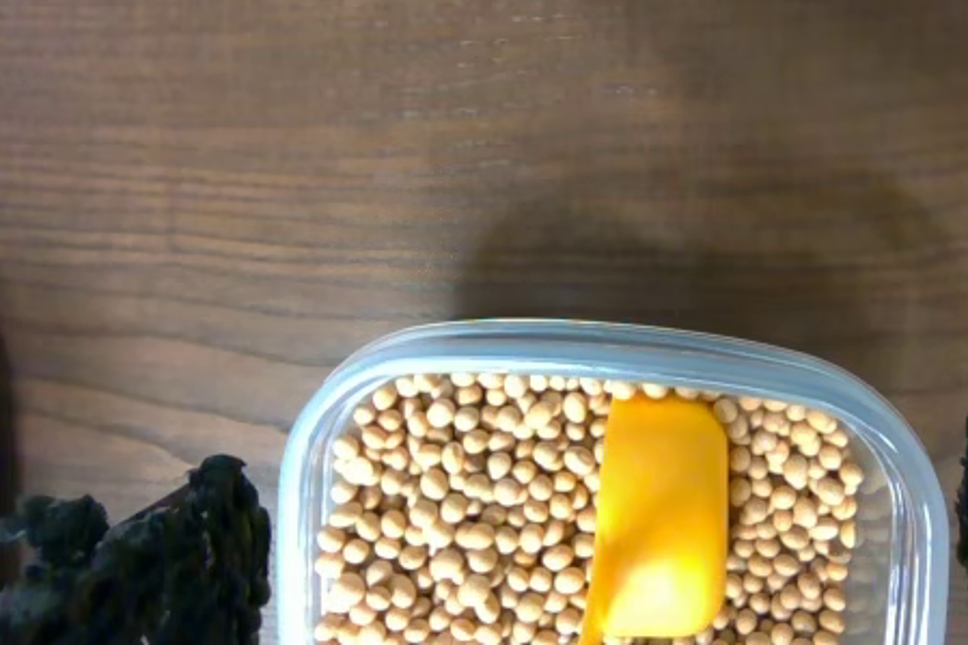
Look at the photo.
Question: Is the target, the yellow scoop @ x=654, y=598, left or right of where the fingers are?
Answer: Right

Question: by how far is the yellow scoop above or below the gripper axis in the wrist cam image
Answer: 68 millimetres down

Question: Along the direction of approach, how far does the yellow scoop lie ahead of the tips?
Answer: 42 millimetres

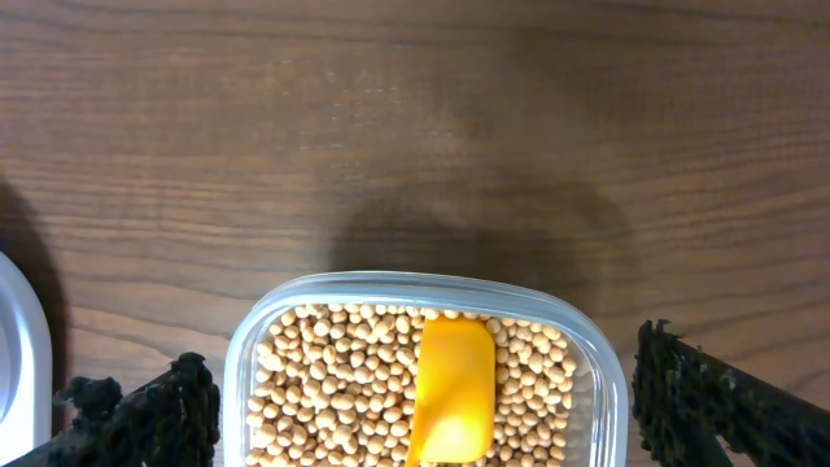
Question: Is the target, the yellow scoop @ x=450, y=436, left or right of where the fingers are?
Answer: Right

Question: by how far is the yellow scoop above or below the gripper axis in the wrist cam image
Answer: 67 millimetres down

Question: Along the direction of approach, how far does the white scale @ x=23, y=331 lie ahead of the tips?
Answer: 120 millimetres

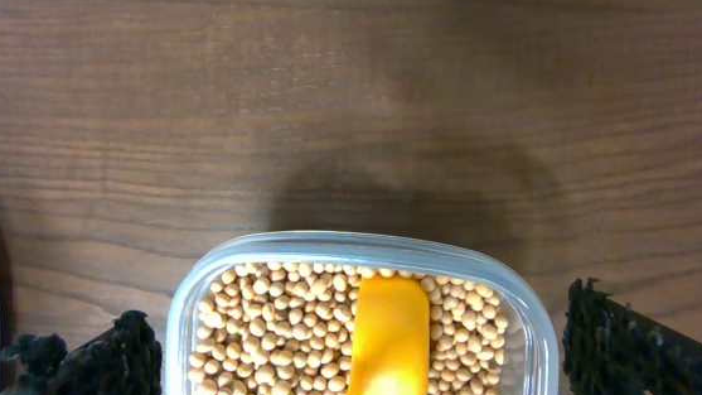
Question: Is the target, the yellow scoop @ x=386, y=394, left or right of where the fingers are?
Answer: Right

Question: by how far is the yellow scoop above or below the gripper axis in the wrist cam image
Answer: 68 millimetres down

Question: Along the direction of approach, how far does the yellow scoop lie ahead of the tips?
Answer: 42 millimetres

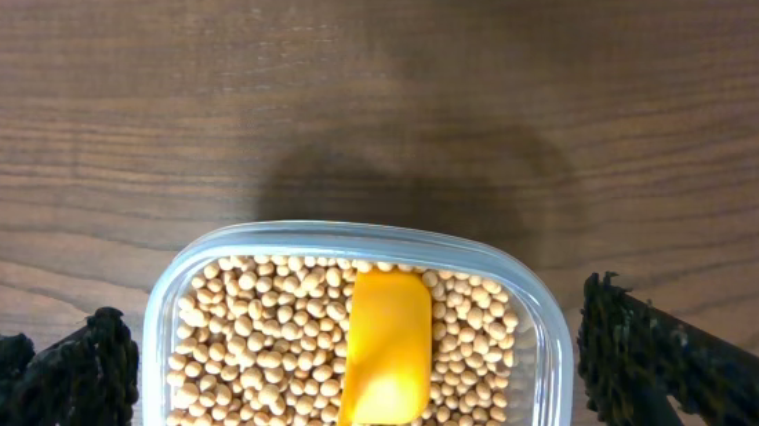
Question: Is the target, the yellow scoop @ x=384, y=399, left or right of where the fingers are?
Answer: Right

Question: by how far is the yellow scoop above or below the gripper axis in the wrist cam image
Answer: 68 millimetres down

Question: Along the direction of approach, how far does the yellow scoop lie ahead of the tips?
Answer: 42 millimetres

